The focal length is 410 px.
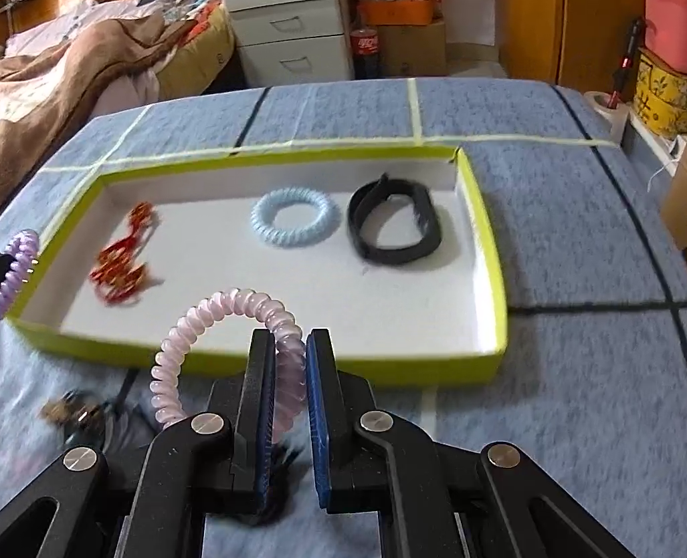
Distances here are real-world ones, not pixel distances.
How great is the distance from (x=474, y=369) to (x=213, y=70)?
4.208 ft

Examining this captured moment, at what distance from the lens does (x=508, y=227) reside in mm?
245

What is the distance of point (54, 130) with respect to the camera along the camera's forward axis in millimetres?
597

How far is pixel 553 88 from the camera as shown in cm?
35.5

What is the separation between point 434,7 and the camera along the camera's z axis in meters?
1.312

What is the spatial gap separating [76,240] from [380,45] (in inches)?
58.07

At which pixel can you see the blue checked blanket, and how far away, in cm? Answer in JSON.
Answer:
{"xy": [591, 393], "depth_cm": 17.0}

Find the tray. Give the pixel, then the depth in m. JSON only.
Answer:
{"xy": [487, 259], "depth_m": 0.199}

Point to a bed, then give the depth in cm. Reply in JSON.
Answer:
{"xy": [9, 125], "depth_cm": 60.6}

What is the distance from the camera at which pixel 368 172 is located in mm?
268

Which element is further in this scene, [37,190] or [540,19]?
[540,19]

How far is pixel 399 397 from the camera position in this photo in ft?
0.607

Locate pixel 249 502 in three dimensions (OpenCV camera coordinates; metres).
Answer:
(-0.015, 0.040, 0.064)

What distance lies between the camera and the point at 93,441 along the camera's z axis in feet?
0.561

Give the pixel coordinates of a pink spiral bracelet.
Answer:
(182, 339)

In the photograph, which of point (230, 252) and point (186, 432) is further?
point (230, 252)

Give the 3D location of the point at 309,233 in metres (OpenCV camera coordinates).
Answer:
(-0.020, -0.027, 0.247)

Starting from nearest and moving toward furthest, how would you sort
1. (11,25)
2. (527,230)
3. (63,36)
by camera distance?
(527,230)
(63,36)
(11,25)

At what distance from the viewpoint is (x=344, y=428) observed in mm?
78

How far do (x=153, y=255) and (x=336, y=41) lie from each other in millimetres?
1234

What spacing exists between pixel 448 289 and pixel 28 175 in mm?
698
